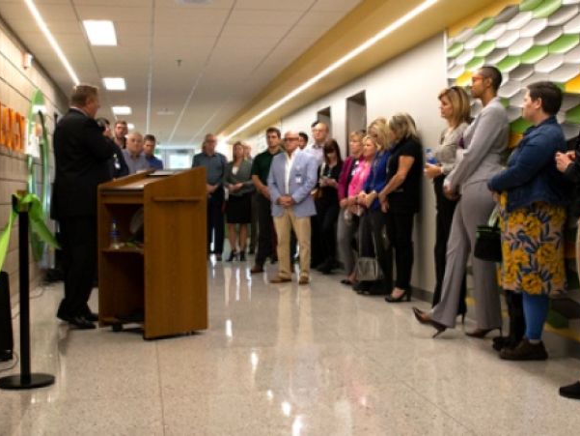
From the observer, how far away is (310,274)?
8146mm

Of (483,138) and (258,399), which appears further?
(483,138)

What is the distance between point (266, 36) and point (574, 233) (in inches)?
170

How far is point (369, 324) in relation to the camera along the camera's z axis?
4.98 metres

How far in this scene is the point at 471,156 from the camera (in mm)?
4258

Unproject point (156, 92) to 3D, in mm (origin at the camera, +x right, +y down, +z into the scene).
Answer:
(-2138, -2014, 11720)

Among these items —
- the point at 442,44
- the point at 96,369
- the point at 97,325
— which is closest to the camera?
the point at 96,369

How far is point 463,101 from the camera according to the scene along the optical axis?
5.01 metres

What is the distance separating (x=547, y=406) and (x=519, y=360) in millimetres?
827

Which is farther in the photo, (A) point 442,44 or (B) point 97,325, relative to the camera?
(A) point 442,44

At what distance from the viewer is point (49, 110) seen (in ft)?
31.2

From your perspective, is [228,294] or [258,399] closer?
[258,399]

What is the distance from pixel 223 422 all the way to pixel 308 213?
4.43 meters

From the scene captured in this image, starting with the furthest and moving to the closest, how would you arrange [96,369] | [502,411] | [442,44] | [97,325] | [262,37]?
[262,37] > [442,44] > [97,325] > [96,369] > [502,411]

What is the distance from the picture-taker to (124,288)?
16.5 feet

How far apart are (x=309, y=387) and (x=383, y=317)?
1943mm

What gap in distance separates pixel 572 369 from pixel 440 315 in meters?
0.91

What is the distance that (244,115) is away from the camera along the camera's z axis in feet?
46.3

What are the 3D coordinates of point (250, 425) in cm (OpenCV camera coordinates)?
(-15, 81, 285)

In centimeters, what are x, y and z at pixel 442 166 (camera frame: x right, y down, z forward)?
(106, -36, 505)

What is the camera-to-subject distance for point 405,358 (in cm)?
398

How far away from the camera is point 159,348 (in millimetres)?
4310

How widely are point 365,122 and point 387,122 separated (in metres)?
2.71
